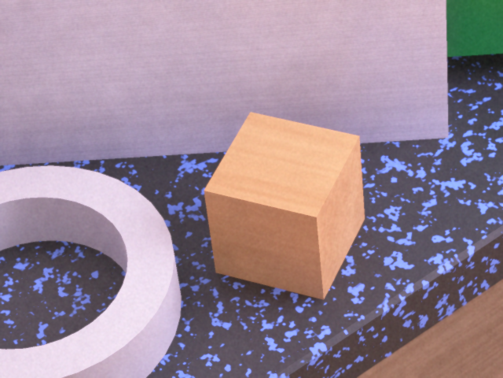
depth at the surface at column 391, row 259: 726 millimeters
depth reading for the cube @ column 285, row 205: 690 millimeters
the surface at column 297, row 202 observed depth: 690 millimeters
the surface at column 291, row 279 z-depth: 714 millimeters
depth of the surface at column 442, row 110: 761 millimeters
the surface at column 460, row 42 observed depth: 773 millimeters
